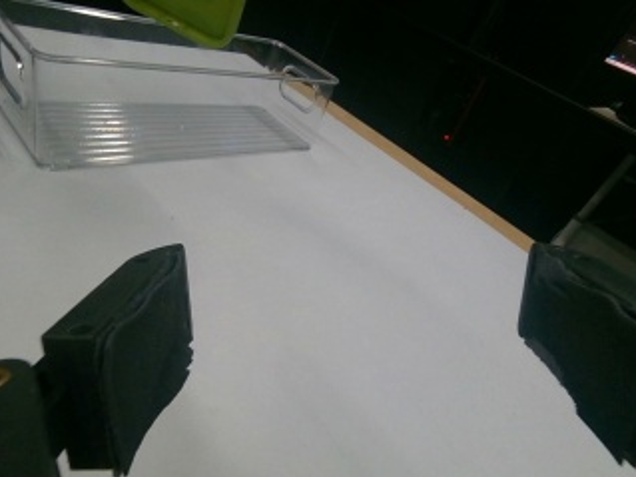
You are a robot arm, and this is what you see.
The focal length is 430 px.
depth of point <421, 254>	35.7 cm
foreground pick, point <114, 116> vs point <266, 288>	point <266, 288>
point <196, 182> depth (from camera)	32.3 cm
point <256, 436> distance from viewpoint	18.4 cm
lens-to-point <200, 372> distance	19.9 cm
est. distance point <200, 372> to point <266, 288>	7.1 cm
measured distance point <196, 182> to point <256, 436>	19.8 cm
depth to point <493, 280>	36.2 cm
